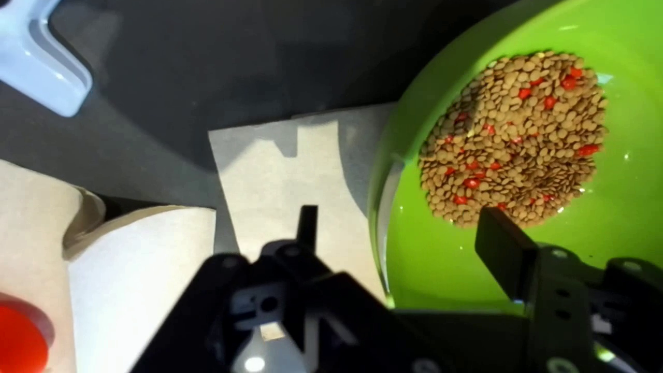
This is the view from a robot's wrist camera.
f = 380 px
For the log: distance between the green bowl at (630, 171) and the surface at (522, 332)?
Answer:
218 mm
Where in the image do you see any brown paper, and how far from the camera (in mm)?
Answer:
(275, 191), 234 mm
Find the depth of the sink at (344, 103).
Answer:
I can't see the sink here.
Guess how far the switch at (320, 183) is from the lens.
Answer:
I don't see a switch.
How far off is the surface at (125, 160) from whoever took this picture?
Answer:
212 mm
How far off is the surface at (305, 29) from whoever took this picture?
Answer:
194 mm
